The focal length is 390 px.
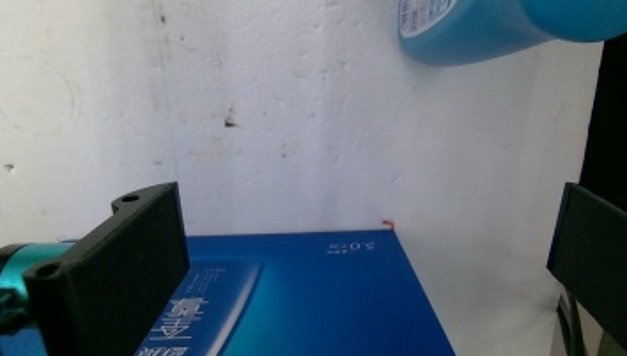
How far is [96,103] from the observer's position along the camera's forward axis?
26.4 cm

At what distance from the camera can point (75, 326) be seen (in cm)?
6.2

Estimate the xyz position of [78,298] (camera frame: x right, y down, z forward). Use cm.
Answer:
(-3.7, 1.9, 6.2)

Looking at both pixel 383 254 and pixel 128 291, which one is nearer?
pixel 128 291

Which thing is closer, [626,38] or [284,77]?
[284,77]

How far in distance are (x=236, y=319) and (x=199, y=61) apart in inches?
6.56

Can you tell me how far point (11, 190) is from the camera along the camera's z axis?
27.8 cm

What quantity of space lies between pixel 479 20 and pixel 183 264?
0.413ft

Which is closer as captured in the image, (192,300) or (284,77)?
(192,300)

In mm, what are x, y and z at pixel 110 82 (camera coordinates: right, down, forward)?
(-133, -63, 260)

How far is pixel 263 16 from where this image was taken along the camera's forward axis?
25.1 cm

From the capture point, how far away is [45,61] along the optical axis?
0.257 m

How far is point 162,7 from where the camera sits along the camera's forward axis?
24.9 cm

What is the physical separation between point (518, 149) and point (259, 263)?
0.199 meters

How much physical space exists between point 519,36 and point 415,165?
15.5 centimetres

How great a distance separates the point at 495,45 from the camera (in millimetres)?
145

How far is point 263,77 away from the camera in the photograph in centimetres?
26.0

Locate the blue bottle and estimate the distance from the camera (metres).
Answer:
(505, 15), 0.117 metres
